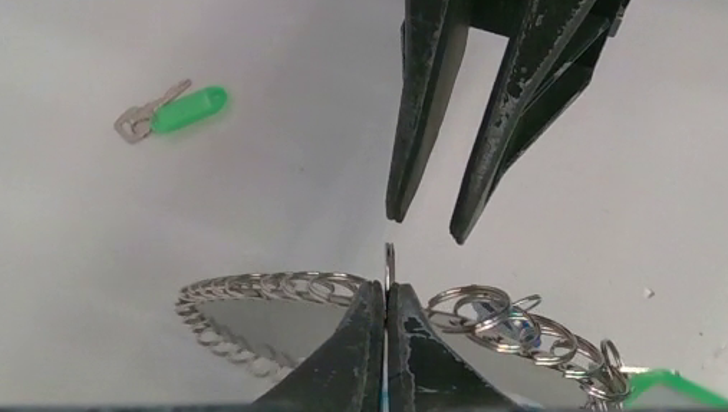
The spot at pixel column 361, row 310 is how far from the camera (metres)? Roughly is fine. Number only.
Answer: 0.12
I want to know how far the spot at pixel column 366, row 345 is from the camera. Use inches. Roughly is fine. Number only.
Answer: 4
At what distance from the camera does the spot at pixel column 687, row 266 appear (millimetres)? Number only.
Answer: 286
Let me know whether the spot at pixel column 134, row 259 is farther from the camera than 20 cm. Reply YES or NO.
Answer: YES
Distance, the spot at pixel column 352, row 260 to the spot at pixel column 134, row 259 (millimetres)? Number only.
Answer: 121
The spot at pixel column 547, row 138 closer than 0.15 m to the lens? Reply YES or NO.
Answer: NO
